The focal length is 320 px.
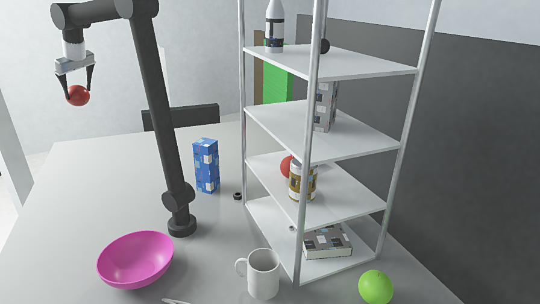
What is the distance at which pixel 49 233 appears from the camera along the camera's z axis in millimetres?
1000

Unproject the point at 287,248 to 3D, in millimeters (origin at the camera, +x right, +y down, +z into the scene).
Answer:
(52, 290, 953)

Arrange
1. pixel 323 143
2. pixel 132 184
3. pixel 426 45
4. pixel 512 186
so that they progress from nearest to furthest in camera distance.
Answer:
1. pixel 426 45
2. pixel 323 143
3. pixel 512 186
4. pixel 132 184

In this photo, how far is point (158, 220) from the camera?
1.069 m

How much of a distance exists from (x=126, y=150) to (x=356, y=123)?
1142mm

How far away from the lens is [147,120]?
2080mm

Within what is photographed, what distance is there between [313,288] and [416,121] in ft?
2.193

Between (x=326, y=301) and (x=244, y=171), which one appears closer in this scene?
(x=326, y=301)

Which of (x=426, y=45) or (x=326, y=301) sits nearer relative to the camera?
(x=426, y=45)

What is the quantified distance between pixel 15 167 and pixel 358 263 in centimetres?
223.1

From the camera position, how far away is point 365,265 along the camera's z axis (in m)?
0.912

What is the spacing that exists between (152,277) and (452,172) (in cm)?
92.6

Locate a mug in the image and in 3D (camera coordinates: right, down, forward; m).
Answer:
(258, 280), at (-0.027, 0.312, 0.770)

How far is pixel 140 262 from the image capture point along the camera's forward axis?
2.946 ft

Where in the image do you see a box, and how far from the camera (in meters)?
(207, 164), 1.158 meters

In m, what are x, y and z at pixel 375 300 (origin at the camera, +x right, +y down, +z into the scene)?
(0.253, 0.354, 0.757)

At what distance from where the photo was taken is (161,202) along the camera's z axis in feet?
3.800

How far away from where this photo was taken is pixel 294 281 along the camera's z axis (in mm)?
818

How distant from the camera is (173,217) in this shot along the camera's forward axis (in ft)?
3.234

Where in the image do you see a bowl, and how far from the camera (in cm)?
(135,259), 90.4 cm
